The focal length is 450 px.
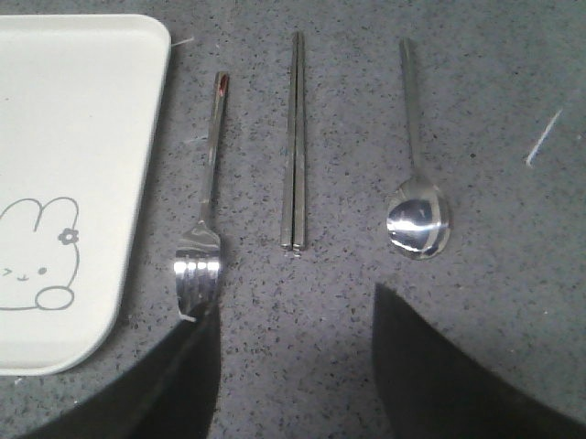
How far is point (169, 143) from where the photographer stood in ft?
0.988

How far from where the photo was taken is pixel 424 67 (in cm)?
33.3

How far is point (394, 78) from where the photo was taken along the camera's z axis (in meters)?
0.328

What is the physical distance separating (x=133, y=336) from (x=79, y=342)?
0.027 m

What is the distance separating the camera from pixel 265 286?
249mm

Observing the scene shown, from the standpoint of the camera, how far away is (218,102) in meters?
0.313

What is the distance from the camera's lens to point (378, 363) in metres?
0.109

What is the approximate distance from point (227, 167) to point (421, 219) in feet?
0.410

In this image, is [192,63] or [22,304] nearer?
[22,304]

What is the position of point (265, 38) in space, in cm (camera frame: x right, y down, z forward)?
(-1.9, -13.2, 35.2)

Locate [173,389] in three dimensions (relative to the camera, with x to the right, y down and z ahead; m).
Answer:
(-0.020, 0.030, 0.076)

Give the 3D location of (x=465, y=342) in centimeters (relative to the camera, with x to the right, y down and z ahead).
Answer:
(9.0, 6.8, 23.2)

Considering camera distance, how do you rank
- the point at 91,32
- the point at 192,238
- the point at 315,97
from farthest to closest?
the point at 91,32, the point at 315,97, the point at 192,238

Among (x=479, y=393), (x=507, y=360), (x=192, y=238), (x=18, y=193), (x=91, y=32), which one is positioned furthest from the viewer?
(x=91, y=32)

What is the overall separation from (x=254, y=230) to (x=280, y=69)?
0.444ft

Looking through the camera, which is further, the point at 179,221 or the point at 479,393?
the point at 179,221

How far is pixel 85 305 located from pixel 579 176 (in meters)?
0.300

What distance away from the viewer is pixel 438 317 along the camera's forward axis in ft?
0.782

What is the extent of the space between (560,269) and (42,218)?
0.981ft

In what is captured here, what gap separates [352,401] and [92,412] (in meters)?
0.173

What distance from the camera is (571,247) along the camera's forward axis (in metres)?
0.257

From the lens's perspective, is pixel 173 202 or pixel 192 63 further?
pixel 192 63

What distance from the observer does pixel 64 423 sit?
6.5 centimetres
